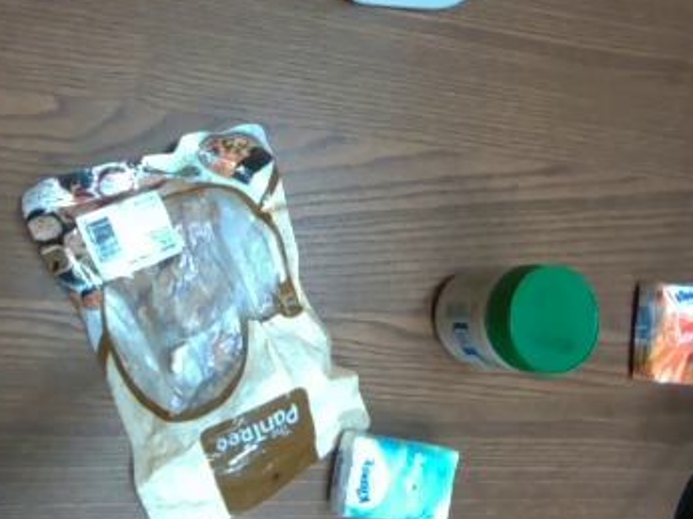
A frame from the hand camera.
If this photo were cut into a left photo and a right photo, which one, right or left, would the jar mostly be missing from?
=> left
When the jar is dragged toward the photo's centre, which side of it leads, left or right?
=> left
